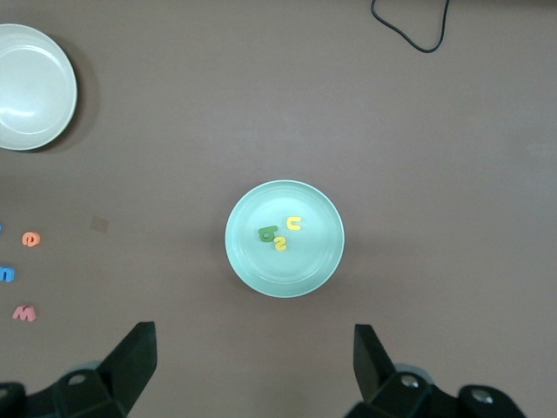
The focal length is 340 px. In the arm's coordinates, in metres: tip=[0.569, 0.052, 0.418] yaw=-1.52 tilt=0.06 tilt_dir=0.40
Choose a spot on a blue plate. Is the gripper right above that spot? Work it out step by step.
Blue plate: at (285, 231)
Spot straight below the gripper: (277, 230)
Error right in the image ≈ 0.013 m
Error up in the image ≈ -0.001 m
Image right, in the arm's axes = (cos(yaw), sin(yaw)) = (cos(-1.52), sin(-1.52)) = (0.051, -0.999)
Image up, in the arm's axes = (-sin(yaw), cos(yaw)) = (0.999, 0.051)
Move = error right * image right + error up * image up = 0.013 * (0.051, -0.999) + (-0.001) * (0.999, 0.051) = (0.000, -0.013) m
Goal = tip + move = (0.569, 0.052) + (0.000, -0.013) = (0.569, 0.039) m
Distance to move = sqrt(0.000^2 + (-0.013)^2) = 0.013 m
Lined up (within 0.02 m)? 0.013 < 0.02, so yes
